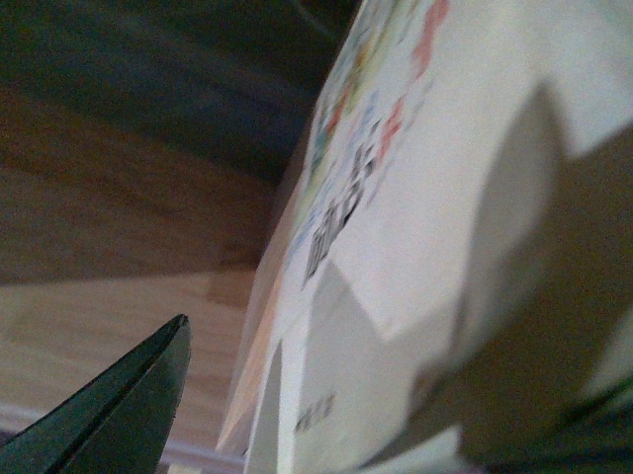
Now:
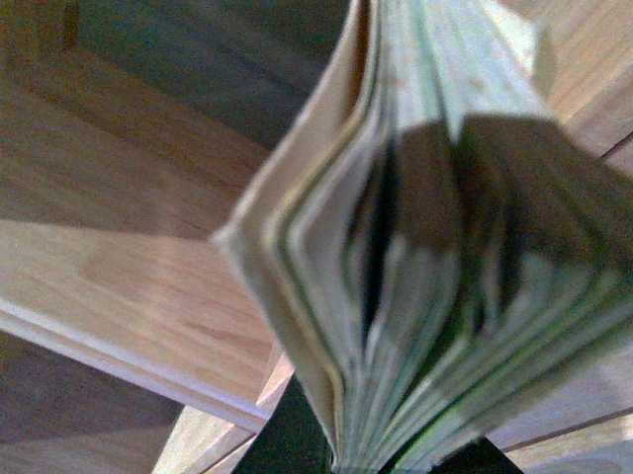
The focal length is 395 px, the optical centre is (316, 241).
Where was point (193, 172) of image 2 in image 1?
[132, 203]
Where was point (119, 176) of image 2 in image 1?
[47, 221]
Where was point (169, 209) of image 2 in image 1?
[107, 248]
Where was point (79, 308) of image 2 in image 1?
[6, 378]
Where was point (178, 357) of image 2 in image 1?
hidden
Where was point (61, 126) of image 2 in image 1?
out of view
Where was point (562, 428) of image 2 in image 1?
hidden
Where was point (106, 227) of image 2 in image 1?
[34, 281]
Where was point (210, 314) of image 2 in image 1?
hidden
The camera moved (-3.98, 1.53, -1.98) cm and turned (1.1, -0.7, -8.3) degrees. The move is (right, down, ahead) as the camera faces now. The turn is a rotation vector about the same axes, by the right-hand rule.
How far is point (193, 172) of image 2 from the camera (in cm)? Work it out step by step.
In image 1: (132, 203)
Lens distortion: small
Without the rotation = (132, 203) rotated by (-1.1, 0.7, 8.3) degrees = (145, 185)
Shift in x = 145 - 193 = -48 px
Pixels from centre = 145 - 316 = -171 px
Depth = (focal length × move right - pixels from centre × move ahead) / shift = (395 × (-3.98) - (-171) × (-1.98)) / (-48) = (-1572.1 - 338.58) / (-48) = -1910.68 / (-48) = 39.8 cm
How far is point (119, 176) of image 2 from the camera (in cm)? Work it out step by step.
In image 1: (47, 221)
Lens distortion: small
Without the rotation = (47, 221) rotated by (-1.1, 0.7, 8.3) degrees = (60, 191)
Shift in x = 60 - 119 = -59 px
Pixels from centre = 60 - 316 = -256 px
Depth = (focal length × move right - pixels from centre × move ahead) / shift = (395 × (-3.98) - (-256) × (-1.98)) / (-59) = (-1572.1 - 506.88) / (-59) = -2078.98 / (-59) = 35.2 cm
